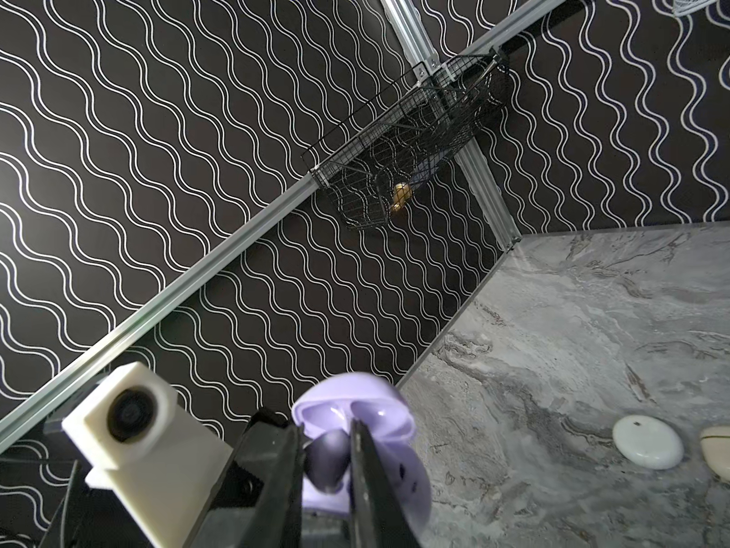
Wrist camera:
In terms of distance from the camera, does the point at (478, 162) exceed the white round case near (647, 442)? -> Yep.
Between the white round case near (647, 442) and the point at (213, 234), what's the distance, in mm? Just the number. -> 576
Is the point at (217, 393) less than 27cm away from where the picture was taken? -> Nope.
